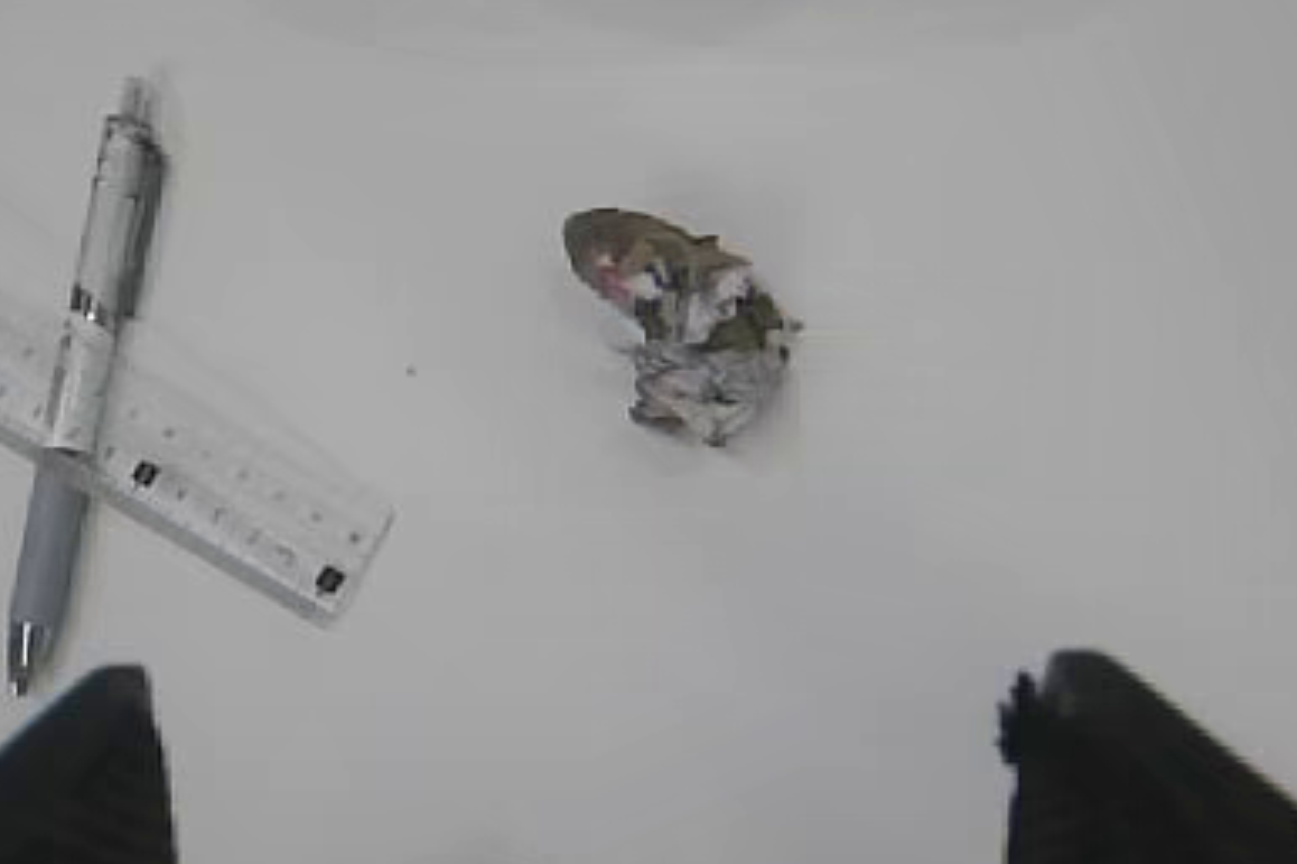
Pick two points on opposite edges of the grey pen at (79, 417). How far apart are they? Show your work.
Physical size ≈ 14.9 cm
Opposite edges: (24, 691), (146, 89)
Size in pixels = √((146 − 24)² + (691 − 89)²) = 614 px
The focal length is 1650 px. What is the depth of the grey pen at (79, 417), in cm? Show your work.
Distance from the camera = focal length × physical size ÷ size in pixels = 1650 × 14.9 ÷ 614 = 40.0 cm
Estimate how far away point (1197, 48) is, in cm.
36.3
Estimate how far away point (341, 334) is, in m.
0.388
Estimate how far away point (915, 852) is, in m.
0.333
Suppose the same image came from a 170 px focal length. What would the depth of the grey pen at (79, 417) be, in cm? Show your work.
Distance from the camera = focal length × physical size ÷ size in pixels = 170 × 14.9 ÷ 614 = 4.1 cm
